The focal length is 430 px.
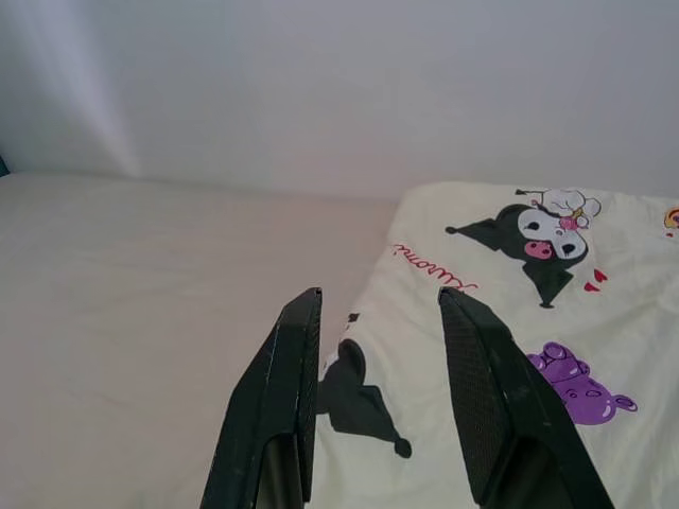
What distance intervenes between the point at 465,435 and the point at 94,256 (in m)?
0.923

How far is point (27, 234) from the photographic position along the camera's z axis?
3.089 feet

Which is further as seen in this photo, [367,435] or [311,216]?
[311,216]

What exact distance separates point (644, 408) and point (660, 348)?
0.348ft

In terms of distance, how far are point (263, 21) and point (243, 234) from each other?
0.414 m

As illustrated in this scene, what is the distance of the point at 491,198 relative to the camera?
746mm

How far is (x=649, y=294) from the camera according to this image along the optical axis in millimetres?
577

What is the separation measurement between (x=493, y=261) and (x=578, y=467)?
61.3cm

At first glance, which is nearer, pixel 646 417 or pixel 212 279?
pixel 646 417

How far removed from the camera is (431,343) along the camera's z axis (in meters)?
0.524

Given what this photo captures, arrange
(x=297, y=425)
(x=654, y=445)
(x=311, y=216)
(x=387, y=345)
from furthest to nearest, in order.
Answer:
(x=311, y=216)
(x=387, y=345)
(x=654, y=445)
(x=297, y=425)

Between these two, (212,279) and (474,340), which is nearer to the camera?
(474,340)

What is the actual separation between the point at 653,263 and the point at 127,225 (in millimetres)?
973

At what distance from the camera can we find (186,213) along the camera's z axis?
3.138 feet

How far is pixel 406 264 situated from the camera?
652 millimetres

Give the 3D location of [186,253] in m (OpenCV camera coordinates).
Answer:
(-0.298, 0.010, 0.833)

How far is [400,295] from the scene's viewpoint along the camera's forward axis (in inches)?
23.48

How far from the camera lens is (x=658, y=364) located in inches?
18.71

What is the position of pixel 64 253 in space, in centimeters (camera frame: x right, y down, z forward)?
(-56.0, 1.0, 86.6)

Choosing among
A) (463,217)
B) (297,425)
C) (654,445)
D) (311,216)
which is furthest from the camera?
(311,216)

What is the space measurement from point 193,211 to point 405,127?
1.630 ft

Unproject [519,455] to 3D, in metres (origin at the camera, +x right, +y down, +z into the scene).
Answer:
(0.029, 0.034, 0.069)

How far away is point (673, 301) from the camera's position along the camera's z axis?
1.843 feet
